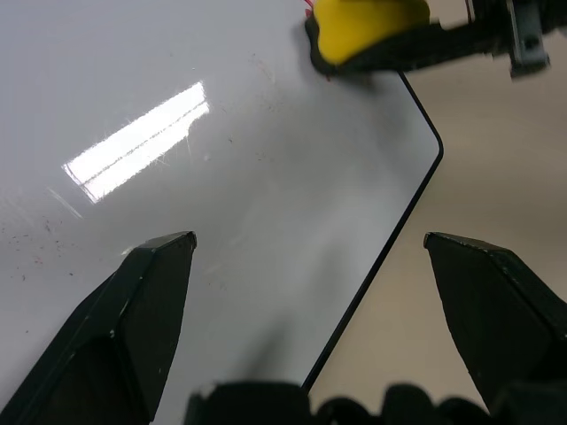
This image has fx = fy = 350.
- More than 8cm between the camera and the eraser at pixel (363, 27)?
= Yes.
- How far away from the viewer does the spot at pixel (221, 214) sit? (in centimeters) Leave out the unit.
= 14.0
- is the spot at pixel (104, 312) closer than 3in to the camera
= Yes.
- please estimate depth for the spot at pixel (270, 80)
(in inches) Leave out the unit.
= 6.5
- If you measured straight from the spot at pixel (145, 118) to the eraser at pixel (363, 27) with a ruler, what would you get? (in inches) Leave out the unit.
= 4.4
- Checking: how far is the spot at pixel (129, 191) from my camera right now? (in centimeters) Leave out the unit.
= 12.0
